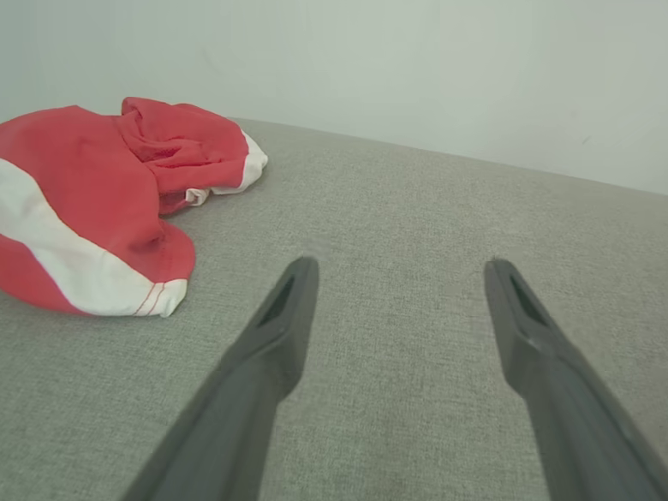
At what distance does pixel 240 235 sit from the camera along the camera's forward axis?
0.292m

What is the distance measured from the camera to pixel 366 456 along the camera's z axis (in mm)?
178

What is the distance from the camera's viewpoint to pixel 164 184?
1.003 feet

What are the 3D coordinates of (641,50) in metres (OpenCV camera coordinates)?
(0.428, -0.280, 0.525)

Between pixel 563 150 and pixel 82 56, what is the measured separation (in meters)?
0.771

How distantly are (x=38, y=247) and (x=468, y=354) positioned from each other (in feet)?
0.791

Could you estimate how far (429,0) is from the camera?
55.8 centimetres

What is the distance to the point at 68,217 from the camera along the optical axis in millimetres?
279

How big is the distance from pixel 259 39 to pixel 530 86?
40.4 centimetres

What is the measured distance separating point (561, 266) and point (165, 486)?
287 millimetres

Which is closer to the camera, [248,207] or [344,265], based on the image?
[344,265]

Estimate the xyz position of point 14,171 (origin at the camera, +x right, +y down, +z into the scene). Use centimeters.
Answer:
(-19.8, -4.9, 28.3)

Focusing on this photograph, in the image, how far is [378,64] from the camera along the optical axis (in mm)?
614

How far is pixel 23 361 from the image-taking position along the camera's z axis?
0.215 metres

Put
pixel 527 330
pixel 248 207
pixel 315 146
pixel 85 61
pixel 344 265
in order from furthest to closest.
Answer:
pixel 85 61 > pixel 315 146 > pixel 248 207 > pixel 344 265 > pixel 527 330

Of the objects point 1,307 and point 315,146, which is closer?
point 1,307

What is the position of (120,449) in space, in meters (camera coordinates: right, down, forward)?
(-0.088, 0.083, 0.182)

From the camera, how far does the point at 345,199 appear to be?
0.337 metres

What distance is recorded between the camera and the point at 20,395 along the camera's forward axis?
201 mm

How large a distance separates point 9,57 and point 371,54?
589 millimetres

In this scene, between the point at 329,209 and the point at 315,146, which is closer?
the point at 329,209

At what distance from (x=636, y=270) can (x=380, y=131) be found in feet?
1.504

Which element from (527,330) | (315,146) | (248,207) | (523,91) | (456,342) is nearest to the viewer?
(527,330)
